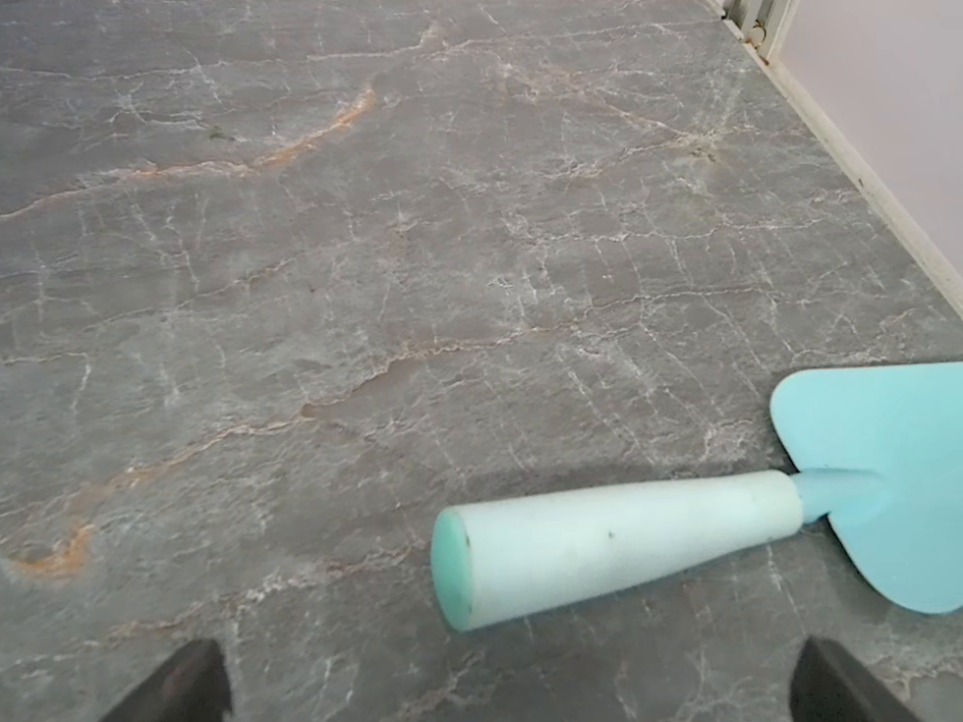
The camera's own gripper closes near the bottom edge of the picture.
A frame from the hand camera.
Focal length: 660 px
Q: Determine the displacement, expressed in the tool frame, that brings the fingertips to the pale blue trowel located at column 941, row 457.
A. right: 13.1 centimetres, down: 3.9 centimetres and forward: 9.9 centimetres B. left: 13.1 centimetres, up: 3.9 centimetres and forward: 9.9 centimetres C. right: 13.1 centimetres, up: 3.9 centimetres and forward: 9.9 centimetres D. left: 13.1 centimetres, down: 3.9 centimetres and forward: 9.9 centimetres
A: A. right: 13.1 centimetres, down: 3.9 centimetres and forward: 9.9 centimetres
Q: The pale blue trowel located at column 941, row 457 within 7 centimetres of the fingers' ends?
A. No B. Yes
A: A. No
